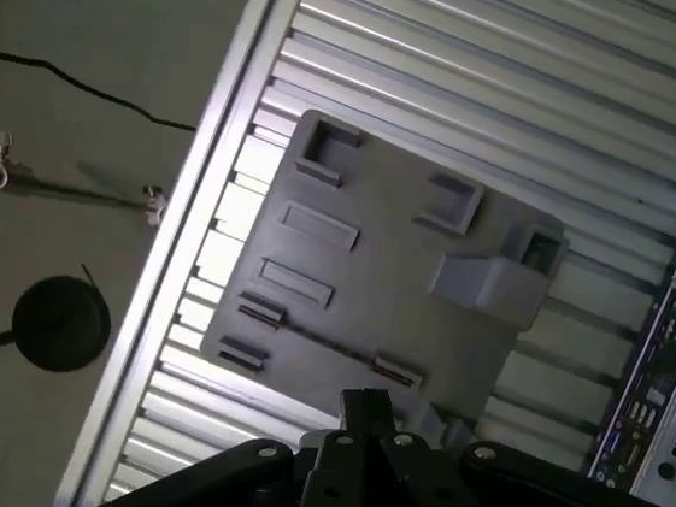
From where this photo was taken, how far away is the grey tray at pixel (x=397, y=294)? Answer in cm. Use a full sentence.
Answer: The camera is separated from the grey tray at pixel (x=397, y=294) by 35.9 cm.
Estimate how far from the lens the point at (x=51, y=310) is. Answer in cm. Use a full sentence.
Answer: The range from the camera to the point at (x=51, y=310) is 113.3 cm.
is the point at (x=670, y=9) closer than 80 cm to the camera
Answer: Yes
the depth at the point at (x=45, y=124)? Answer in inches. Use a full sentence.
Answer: From the lens, the point at (x=45, y=124) is about 45.5 in away.
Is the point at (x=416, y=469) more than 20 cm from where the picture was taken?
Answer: No
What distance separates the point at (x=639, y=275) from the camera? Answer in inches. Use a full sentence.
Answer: The estimated depth of the point at (x=639, y=275) from the camera is 14.5 in.
